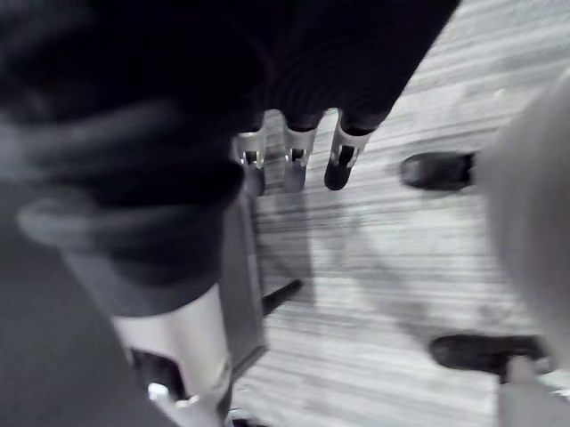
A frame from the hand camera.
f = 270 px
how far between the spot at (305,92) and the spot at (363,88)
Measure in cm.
1.7 cm

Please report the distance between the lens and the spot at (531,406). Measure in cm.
31.0 cm

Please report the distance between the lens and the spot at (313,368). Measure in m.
0.667 m

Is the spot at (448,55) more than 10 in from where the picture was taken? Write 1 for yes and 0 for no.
1

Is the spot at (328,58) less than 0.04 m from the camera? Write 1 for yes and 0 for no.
0

